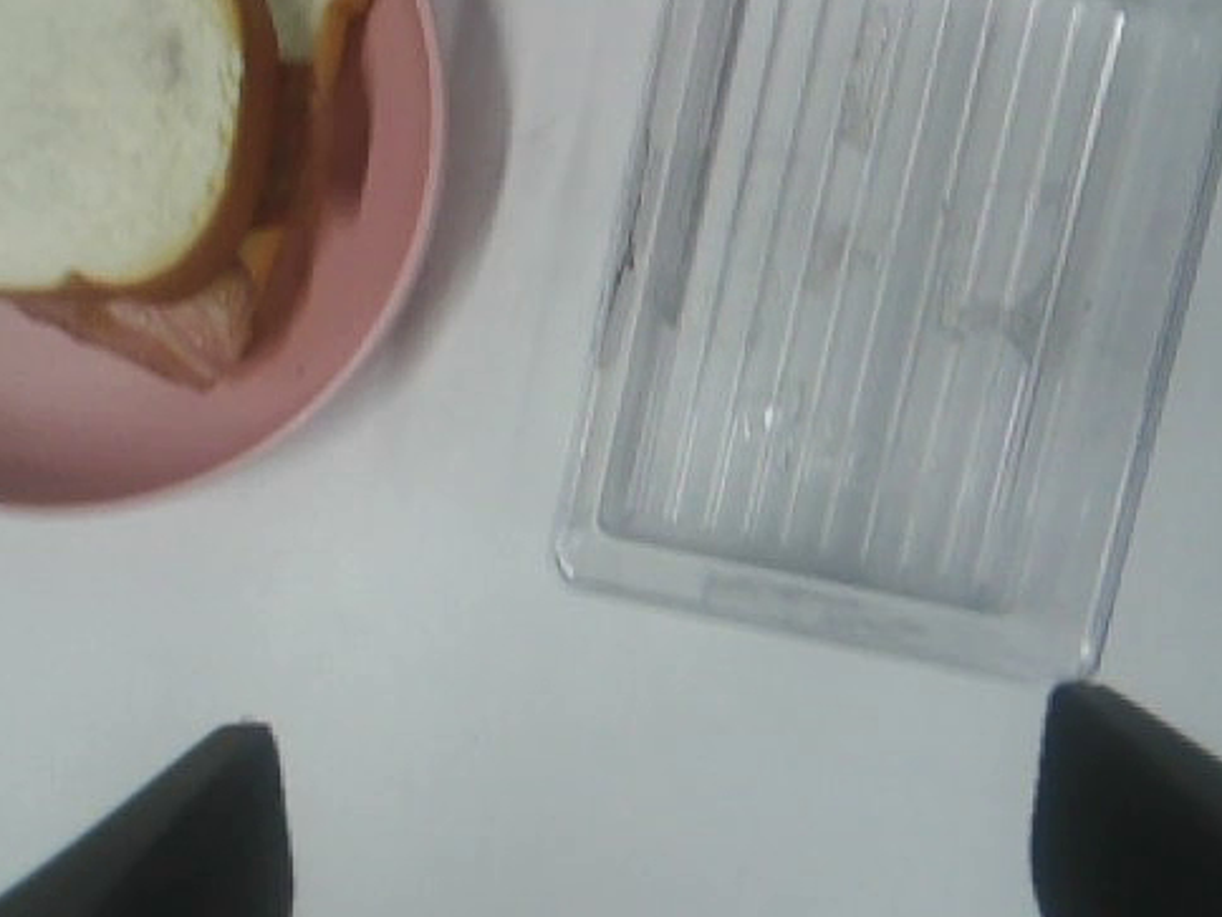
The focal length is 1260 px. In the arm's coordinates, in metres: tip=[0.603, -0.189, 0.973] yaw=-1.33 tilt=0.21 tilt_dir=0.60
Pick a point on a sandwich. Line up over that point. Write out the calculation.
Sandwich: pixel (84, 94)
Spot straight below the gripper: (678, 441)
Error right in the image ≈ -0.137 m
Error up in the image ≈ 0.085 m
Image right, in the arm's axes = (cos(yaw), sin(yaw)) = (cos(-1.33), sin(-1.33)) = (0.238, -0.971)
Image up, in the arm's axes = (-sin(yaw), cos(yaw)) = (0.971, 0.238)
Move = error right · image right + error up · image up = -0.137 · (0.238, -0.971) + 0.085 · (0.971, 0.238) = (0.050, 0.153) m
New position = tip + move = (0.603, -0.189) + (0.050, 0.153) = (0.653, -0.036) m
Length of the move = √(0.050² + 0.153²) = 0.161 m
Lined up to begin with (within 0.02 m)? 0.161 ≥ 0.02, so no
